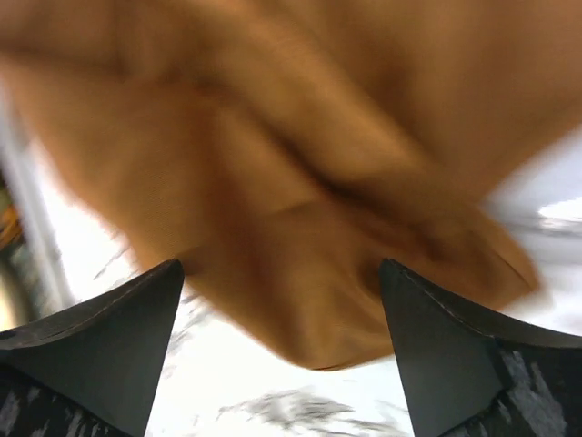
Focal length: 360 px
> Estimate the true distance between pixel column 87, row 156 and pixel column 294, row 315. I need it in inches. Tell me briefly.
About 4.5 inches apart.
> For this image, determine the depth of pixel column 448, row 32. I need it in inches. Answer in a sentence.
I'd estimate 5.4 inches.
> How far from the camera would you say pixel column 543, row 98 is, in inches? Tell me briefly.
Maybe 5.2 inches.
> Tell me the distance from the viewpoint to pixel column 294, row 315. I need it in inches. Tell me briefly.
About 6.7 inches.
